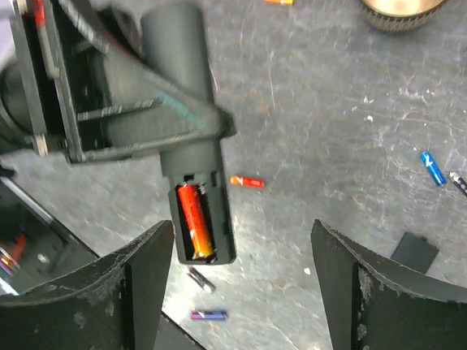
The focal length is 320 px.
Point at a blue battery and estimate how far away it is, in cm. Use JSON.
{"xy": [426, 157], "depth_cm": 36.2}
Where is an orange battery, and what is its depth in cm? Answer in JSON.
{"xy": [188, 192], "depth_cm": 18.2}
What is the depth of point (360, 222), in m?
0.374
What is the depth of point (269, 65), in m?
0.440
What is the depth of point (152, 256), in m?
0.115
